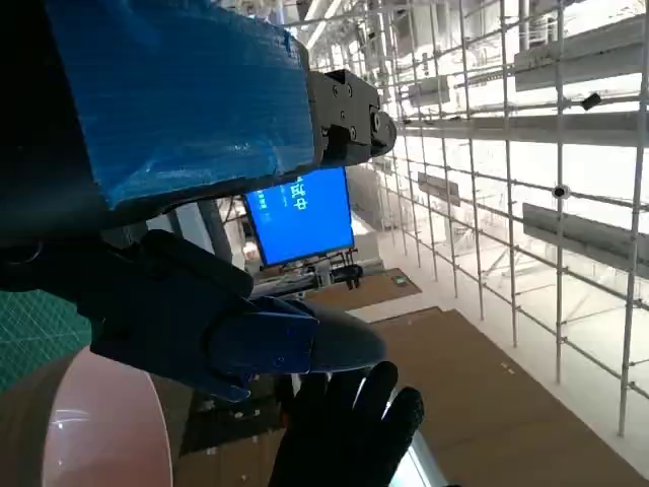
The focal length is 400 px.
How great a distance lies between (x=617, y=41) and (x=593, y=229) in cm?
112.7

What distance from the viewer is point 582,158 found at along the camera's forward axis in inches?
100.96

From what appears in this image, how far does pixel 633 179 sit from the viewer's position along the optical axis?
7.476 feet

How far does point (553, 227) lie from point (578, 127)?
779mm

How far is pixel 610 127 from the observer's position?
2.258 m

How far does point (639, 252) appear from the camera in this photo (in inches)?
91.83

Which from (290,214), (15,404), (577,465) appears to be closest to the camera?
(15,404)

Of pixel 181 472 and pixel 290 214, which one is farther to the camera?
pixel 181 472

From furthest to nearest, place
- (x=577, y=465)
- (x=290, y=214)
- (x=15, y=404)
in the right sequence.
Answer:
1. (x=577, y=465)
2. (x=290, y=214)
3. (x=15, y=404)

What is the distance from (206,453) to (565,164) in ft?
9.877

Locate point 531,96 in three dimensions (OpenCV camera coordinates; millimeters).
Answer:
(1496, -1070, 2827)

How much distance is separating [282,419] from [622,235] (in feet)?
7.983

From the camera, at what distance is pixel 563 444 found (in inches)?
89.28

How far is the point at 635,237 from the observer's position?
7.588ft

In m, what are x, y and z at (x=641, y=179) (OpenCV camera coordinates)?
(1.749, -0.369, 2.163)

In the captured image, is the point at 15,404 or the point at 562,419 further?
the point at 562,419

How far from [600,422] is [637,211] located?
4.349 ft

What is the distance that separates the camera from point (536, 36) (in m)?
2.687

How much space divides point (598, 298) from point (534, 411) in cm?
92.2

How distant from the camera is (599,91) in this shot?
7.620ft

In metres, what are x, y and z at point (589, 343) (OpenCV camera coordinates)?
(1.938, 0.707, 2.864)

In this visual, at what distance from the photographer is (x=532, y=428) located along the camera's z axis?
2.394 meters
